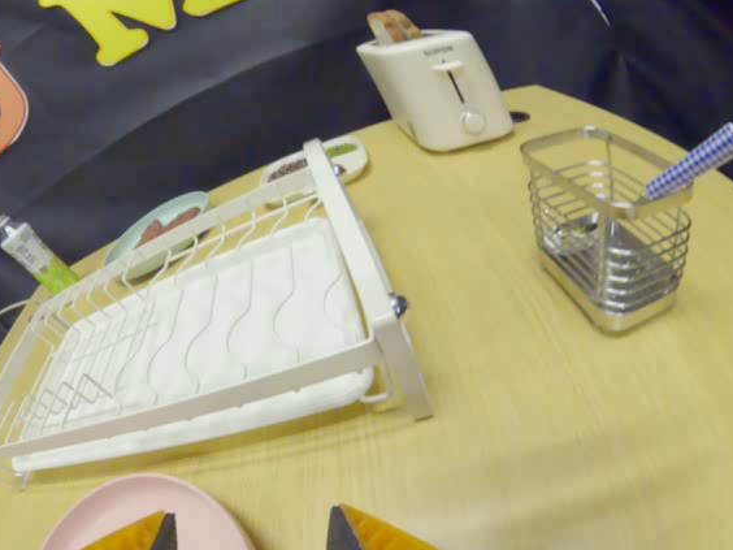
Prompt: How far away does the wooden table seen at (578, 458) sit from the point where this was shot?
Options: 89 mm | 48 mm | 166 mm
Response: 166 mm

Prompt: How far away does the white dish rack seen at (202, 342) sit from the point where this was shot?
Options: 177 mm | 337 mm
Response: 337 mm

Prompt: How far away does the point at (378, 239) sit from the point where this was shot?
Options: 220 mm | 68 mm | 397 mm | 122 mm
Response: 397 mm

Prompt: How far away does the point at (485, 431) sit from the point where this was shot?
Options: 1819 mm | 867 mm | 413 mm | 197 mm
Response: 197 mm

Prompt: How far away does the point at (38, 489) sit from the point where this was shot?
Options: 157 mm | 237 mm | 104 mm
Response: 237 mm

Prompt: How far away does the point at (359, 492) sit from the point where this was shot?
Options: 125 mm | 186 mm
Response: 186 mm

